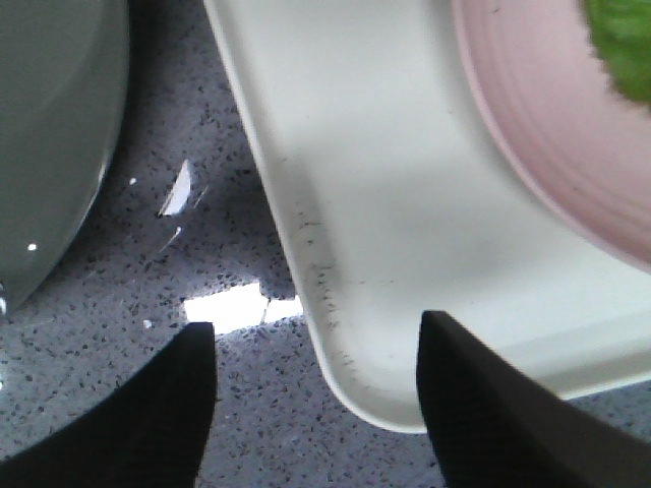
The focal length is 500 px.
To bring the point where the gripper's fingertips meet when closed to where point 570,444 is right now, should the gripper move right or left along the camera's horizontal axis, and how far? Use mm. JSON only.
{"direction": "right", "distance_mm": 34}

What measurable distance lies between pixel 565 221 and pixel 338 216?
2.95 inches

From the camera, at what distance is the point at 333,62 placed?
179mm

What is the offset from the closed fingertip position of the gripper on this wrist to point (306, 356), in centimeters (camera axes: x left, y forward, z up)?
(0.3, 7.6, -2.2)

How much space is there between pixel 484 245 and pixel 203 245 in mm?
105

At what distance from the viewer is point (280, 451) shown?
0.20m

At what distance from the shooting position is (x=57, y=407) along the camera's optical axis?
0.21m

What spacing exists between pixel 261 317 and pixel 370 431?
0.203 feet

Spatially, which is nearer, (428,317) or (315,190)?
(428,317)

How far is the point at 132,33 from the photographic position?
0.612 ft

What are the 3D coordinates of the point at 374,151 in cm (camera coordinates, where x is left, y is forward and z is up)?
(-2.2, 18.0, 2.5)

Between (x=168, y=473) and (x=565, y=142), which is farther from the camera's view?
(x=565, y=142)

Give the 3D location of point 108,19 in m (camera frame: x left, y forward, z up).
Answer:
(0.063, 0.157, 0.063)

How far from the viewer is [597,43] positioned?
17.1 cm

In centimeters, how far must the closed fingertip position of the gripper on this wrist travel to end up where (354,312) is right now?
6.7

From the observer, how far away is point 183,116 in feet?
0.62

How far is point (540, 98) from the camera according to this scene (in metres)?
0.17

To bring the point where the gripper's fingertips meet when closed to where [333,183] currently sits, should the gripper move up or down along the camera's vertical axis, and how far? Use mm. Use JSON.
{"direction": "up", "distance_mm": 44}

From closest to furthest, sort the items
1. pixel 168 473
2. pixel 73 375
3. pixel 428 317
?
pixel 168 473
pixel 428 317
pixel 73 375

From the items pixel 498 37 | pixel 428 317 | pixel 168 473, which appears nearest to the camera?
pixel 168 473

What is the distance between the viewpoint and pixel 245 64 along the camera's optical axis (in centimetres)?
17.6

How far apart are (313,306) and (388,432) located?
61 mm

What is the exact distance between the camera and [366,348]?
0.616 ft

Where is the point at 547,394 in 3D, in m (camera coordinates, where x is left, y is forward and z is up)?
(-0.038, 0.083, -0.028)

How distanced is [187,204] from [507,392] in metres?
0.14

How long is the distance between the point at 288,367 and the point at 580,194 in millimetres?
124
